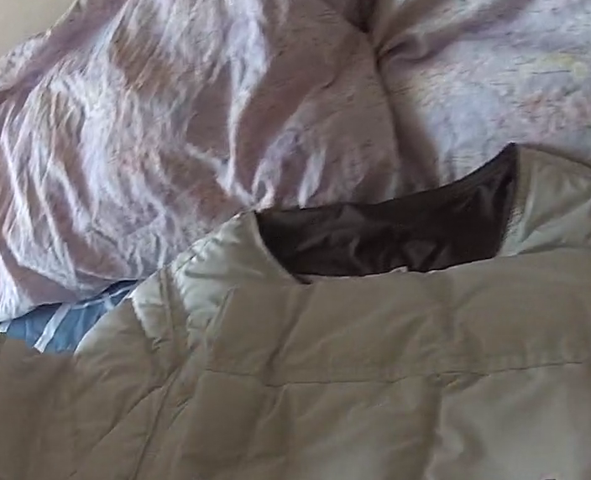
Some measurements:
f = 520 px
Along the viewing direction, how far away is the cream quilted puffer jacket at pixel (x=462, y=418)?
20.0cm.
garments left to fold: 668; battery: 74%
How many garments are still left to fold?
668 garments
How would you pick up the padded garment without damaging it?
Grip a fold of fabric gently and lift slowly.
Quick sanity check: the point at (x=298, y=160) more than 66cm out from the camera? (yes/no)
No.
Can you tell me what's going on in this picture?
A pale quilted garment with a dark lining is laid out in front of crumpled, pastel floral fabric, with a bit of blue and white cloth showing at the left.
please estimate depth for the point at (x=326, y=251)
36.0cm.
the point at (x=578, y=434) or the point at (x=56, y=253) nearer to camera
The point at (x=578, y=434).
